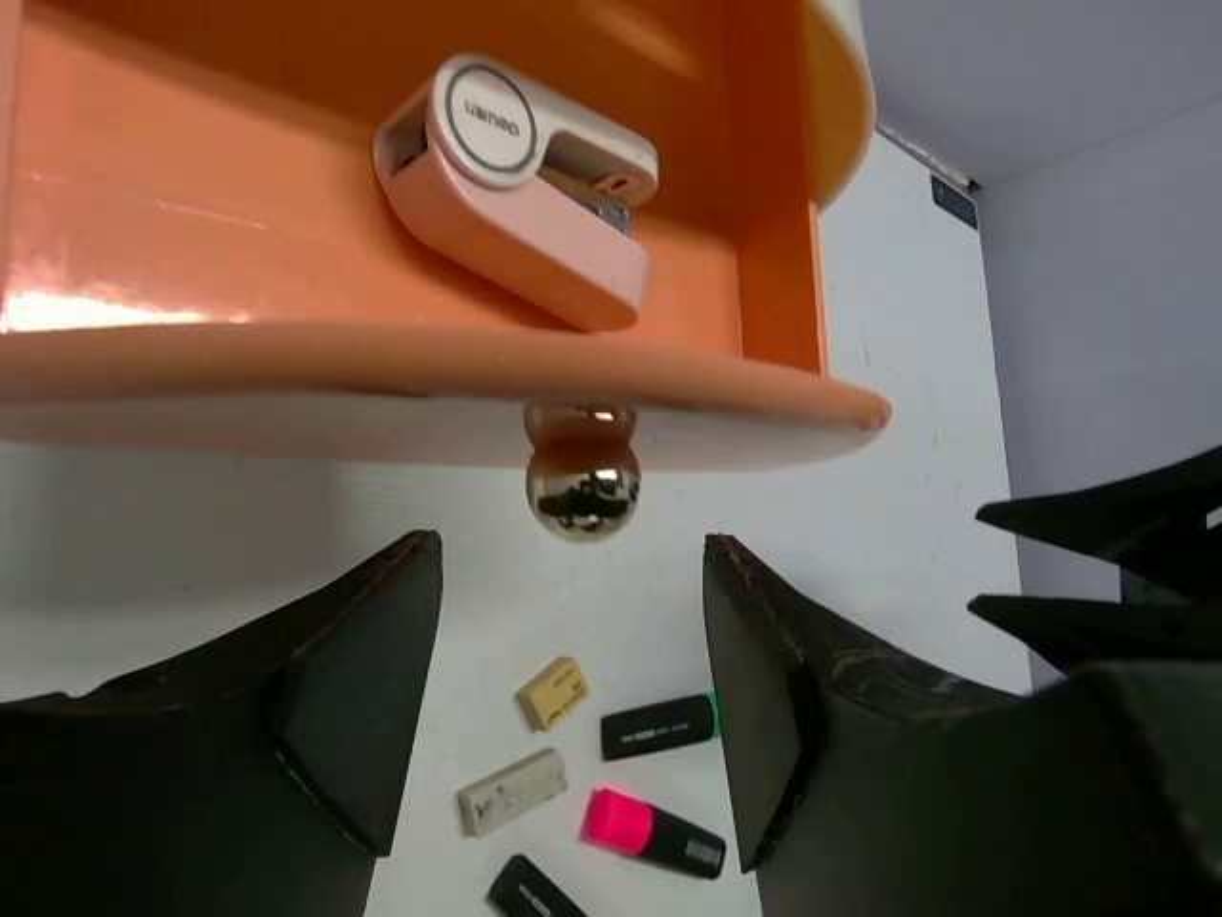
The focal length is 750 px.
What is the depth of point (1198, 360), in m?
0.72
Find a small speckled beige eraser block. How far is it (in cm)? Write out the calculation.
Location: (558, 688)
Edge pixels: (527, 715), (580, 671)
Apparent span = √((580 − 527)² + (715 − 671)²) = 69 px
Physical span ≈ 3.4 cm
Distance from the camera = focal length × physical span / apparent span = 750 × 3.4 / 69 = 37.0 cm
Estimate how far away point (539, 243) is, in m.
0.16
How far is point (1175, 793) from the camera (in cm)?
3.2
